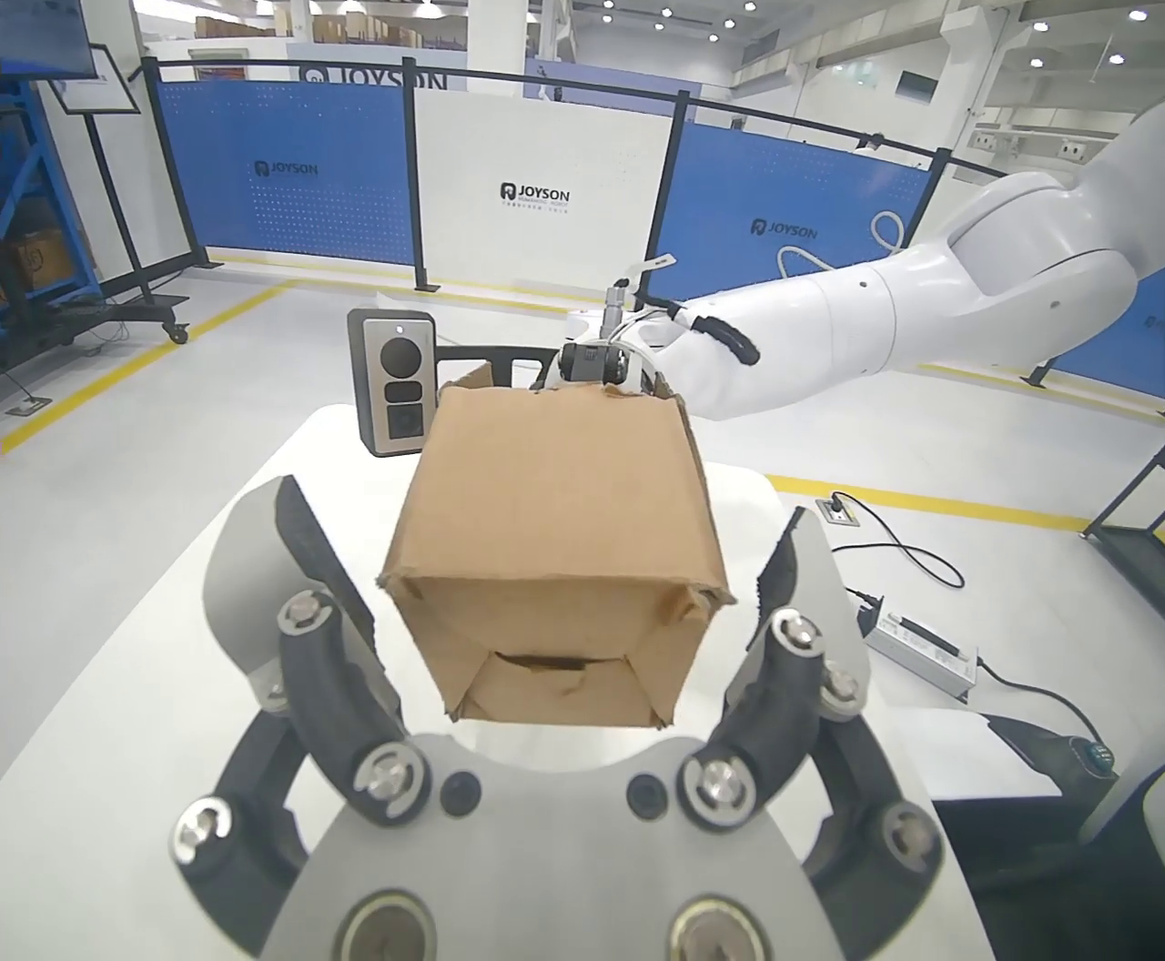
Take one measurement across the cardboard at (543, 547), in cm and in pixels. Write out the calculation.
Physical size ≈ 7.0 cm
Opposite edges: (393, 538), (722, 559)
Apparent size = √((722 − 393)² + (559 − 538)²) = 330 px
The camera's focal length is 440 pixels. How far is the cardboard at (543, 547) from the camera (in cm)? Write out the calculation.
Depth = focal length × physical size ÷ apparent size = 440 × 7.0 ÷ 330 = 9.3 cm
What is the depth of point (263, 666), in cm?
7.7
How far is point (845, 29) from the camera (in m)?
4.25
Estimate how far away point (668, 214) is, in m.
2.39
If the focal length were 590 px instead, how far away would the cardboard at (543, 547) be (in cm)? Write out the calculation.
Depth = focal length × physical size ÷ apparent size = 590 × 7.0 ÷ 330 = 12.5 cm
